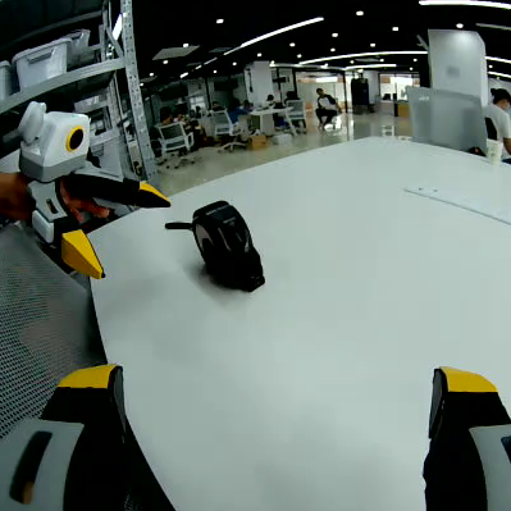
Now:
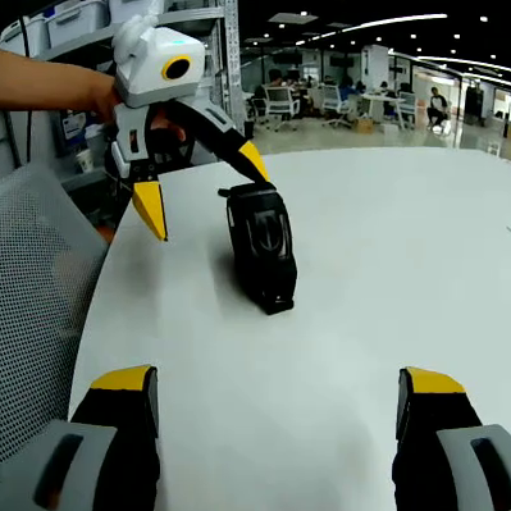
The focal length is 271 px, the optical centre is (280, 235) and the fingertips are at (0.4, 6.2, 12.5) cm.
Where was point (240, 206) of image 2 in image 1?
[208, 221]
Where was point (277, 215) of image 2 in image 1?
[237, 219]
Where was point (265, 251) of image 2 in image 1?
[238, 245]
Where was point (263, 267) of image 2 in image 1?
[237, 258]
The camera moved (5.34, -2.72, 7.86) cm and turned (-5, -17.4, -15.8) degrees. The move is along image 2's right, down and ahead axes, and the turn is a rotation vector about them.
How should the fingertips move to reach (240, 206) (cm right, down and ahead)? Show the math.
Same point in image 1: (208, 221)
Lens distortion: small
Corrected for the turn = (208, 221) rotated by (5, 17.4, 15.8) degrees = (300, 190)
Shift in x = 300 − 240 = 60 px
Pixels from centre = 300 − 280 = 20 px
Depth = (focal length × move right − pixels from centre × move ahead) ÷ shift = (271 × 5.34 − 20 × 7.86) ÷ 60 = (1447.14 − 157.2) ÷ 60 = 1289.94 ÷ 60 = 21.5 cm
Right of the camera = (x − centre x) × depth ÷ focal length = (240 − 280) × 21.5 ÷ 271 = -3.2 cm
Down from the camera = (y − centre y) × depth ÷ focal length = (206 − 235) × 21.5 ÷ 271 = -2.3 cm
From the fingertips = (right, down, depth) − fingertips = (-3.2, -2.3, 21.5) − (0.4, 6.2, 12.5) = (-3.6, -8.5, 9.0) cm
Is that point where the fingertips would close? no
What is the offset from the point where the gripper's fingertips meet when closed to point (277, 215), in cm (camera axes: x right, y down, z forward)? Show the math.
Same point in image 1: (237, 219)
Lens distortion: small
Corrected for the turn = (237, 219) rotated by (5, 17.4, 15.8) degrees = (328, 195)
Shift in x = 328 − 277 = 51 px
Pixels from centre = 328 − 280 = 48 px
Depth = (focal length × move right − pixels from centre × move ahead) ÷ shift = (271 × 5.34 − 48 × 7.86) ÷ 51 = (1447.14 − 377.28) ÷ 51 = 1069.86 ÷ 51 = 21.0 cm
Right of the camera = (x − centre x) × depth ÷ focal length = (277 − 280) × 21.0 ÷ 271 = -0.2 cm
Down from the camera = (y − centre y) × depth ÷ focal length = (215 − 235) × 21.0 ÷ 271 = -1.5 cm
From the fingertips = (right, down, depth) − fingertips = (-0.2, -1.5, 21.0) − (0.4, 6.2, 12.5) = (-0.6, -7.7, 8.5) cm
Is that point where the fingertips would close? no
